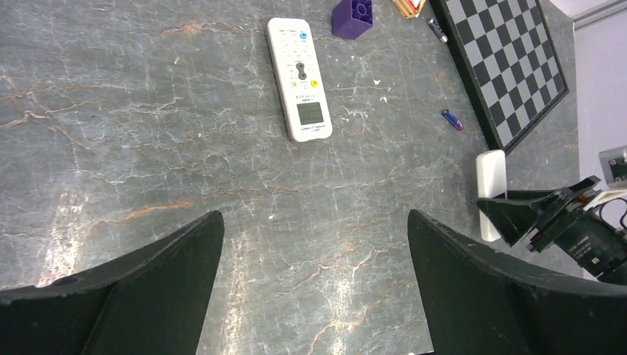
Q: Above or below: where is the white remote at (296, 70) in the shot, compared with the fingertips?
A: above
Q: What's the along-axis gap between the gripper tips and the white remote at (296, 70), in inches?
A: 8.6 inches
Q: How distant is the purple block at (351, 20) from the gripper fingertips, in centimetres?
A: 28.9 centimetres
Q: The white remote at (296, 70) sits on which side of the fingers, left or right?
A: left
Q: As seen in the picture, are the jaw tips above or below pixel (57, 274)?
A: above
